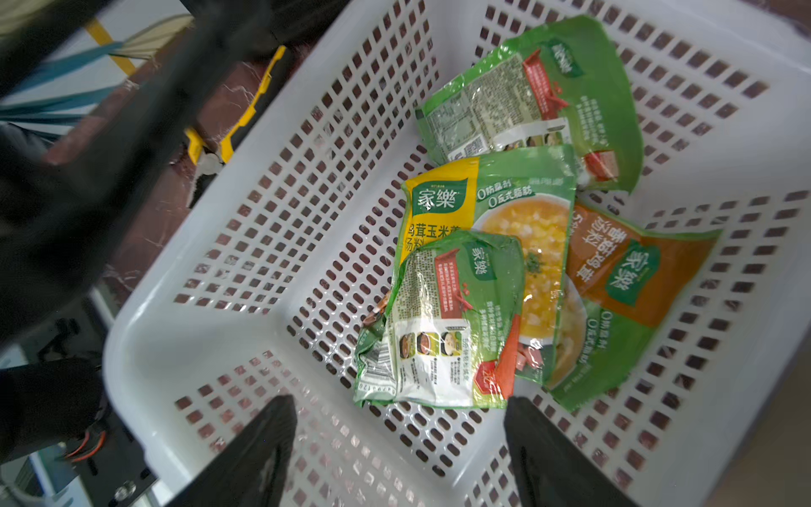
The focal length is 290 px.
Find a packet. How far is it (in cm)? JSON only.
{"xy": [446, 326], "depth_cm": 21.3}
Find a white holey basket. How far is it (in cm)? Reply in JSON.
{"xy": [268, 275], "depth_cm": 22.2}
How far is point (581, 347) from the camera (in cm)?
19.4
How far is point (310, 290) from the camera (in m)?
0.253
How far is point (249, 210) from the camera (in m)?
0.182
